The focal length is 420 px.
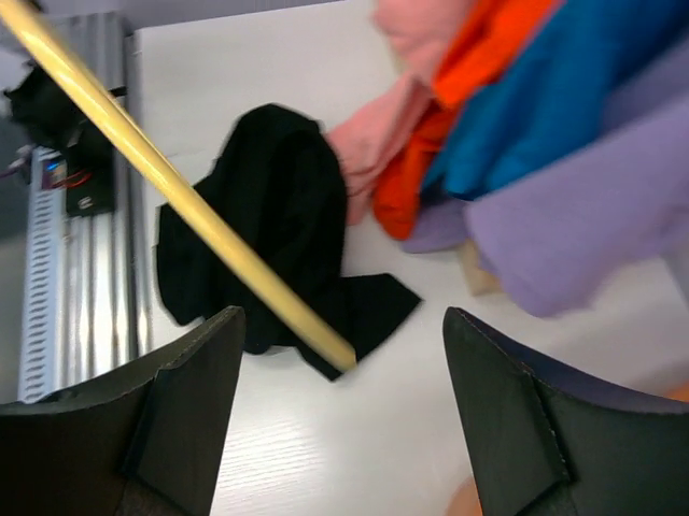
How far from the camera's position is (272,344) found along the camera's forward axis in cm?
48.1

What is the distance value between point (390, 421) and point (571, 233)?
14.08 inches

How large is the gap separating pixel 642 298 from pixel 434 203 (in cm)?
31.3

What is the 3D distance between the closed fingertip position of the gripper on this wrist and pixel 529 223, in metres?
0.147

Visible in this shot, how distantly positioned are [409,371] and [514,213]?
0.319 meters

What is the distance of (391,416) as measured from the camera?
0.505m

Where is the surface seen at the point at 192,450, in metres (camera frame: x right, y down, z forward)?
(-0.037, 0.045, 0.099)

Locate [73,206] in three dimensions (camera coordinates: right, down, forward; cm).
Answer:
(-38.9, -7.9, 59.0)

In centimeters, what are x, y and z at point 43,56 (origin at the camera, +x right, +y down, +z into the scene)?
(-13.5, -9.1, 18.4)

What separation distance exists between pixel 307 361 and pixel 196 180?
318mm

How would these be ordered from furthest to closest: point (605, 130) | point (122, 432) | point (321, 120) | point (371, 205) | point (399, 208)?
point (321, 120)
point (371, 205)
point (399, 208)
point (605, 130)
point (122, 432)

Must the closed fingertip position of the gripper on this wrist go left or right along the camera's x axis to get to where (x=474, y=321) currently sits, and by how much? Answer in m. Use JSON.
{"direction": "right", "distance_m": 0.039}

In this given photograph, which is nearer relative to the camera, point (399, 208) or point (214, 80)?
point (399, 208)

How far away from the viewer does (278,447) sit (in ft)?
1.608

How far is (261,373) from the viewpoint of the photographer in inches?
20.48

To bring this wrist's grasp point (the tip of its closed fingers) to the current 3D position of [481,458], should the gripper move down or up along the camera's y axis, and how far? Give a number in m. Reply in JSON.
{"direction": "down", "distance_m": 0.032}

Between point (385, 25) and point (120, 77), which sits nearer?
point (385, 25)

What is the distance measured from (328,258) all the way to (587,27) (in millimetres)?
348

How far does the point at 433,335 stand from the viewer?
542mm

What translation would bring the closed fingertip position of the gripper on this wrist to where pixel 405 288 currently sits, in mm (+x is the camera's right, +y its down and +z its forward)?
(76, 15, 409)

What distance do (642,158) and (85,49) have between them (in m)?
0.844

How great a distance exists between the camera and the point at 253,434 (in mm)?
495

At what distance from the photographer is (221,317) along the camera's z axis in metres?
0.133

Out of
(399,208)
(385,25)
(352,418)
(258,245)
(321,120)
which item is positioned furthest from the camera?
(321,120)

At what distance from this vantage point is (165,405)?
0.085m

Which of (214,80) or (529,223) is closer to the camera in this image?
(529,223)

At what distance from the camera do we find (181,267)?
20.39 inches
